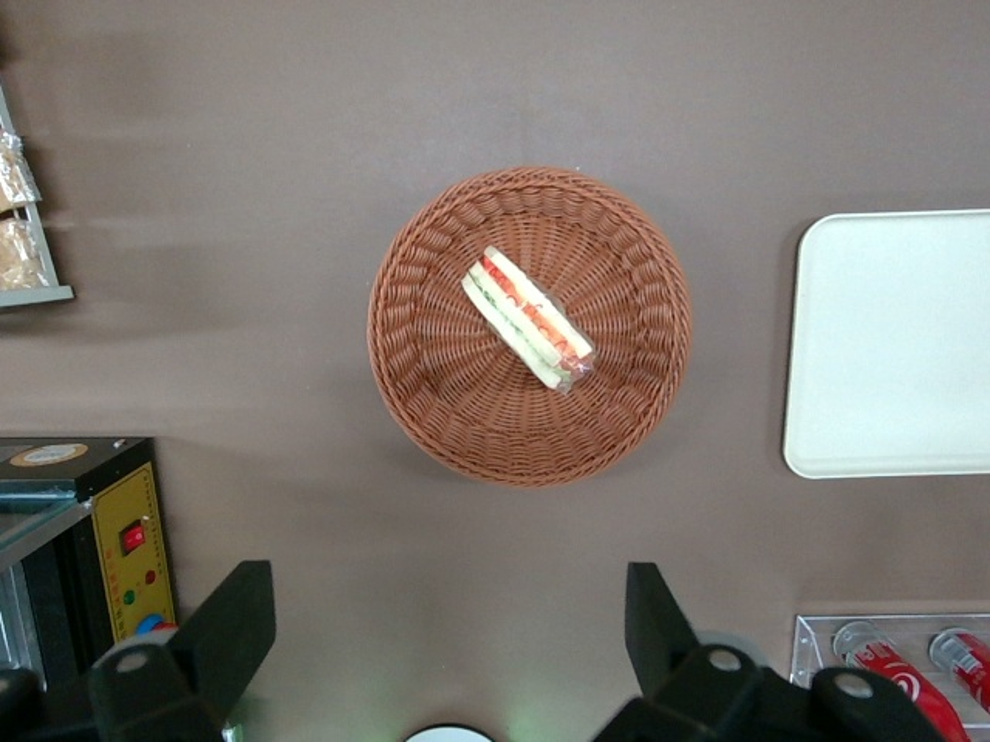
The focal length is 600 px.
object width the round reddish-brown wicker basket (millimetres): 290
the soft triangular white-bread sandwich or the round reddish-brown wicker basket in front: soft triangular white-bread sandwich
